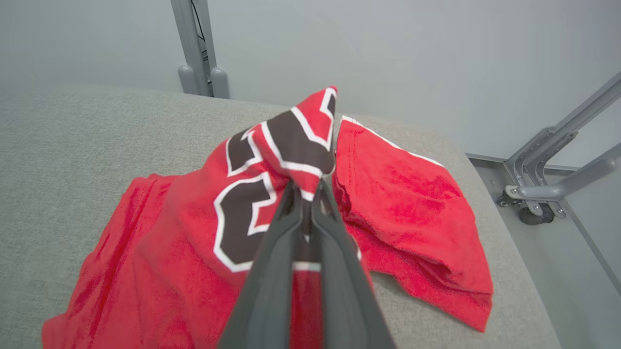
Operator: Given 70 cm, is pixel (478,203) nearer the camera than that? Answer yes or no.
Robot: yes
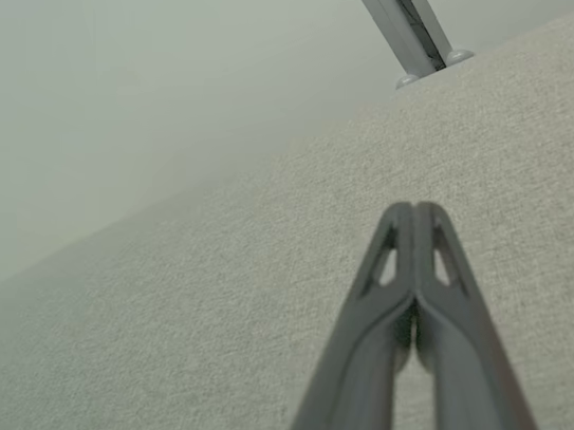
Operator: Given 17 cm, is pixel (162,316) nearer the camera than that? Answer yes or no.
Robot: no
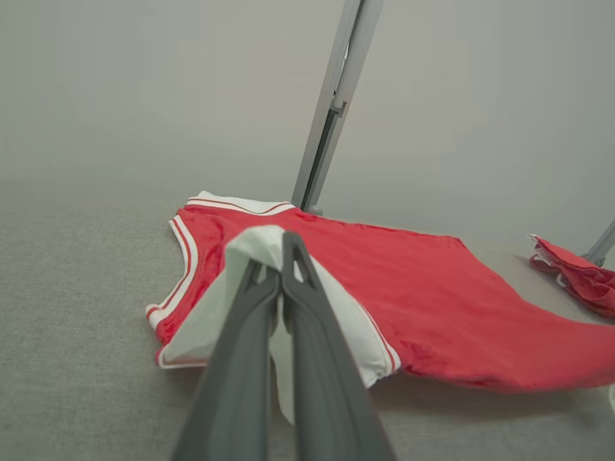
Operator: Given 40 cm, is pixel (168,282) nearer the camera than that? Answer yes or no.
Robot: yes
